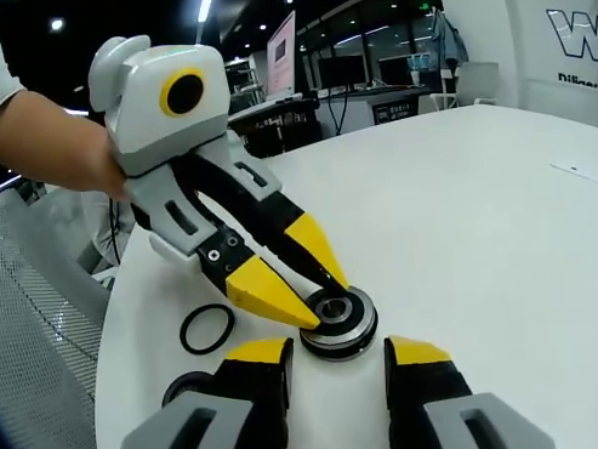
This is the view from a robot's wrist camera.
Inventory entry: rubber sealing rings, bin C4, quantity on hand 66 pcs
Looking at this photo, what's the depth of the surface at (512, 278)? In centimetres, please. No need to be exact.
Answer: 12
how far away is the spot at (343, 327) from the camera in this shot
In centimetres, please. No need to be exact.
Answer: 12
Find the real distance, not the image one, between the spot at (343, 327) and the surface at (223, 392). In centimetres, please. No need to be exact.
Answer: 7
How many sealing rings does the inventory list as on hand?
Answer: 66 pcs
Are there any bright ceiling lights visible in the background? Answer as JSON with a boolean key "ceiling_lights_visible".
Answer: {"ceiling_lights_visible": true}
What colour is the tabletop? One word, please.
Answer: White
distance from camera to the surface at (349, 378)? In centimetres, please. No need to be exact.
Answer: 11
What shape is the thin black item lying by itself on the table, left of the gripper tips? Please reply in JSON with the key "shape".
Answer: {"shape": "ring"}
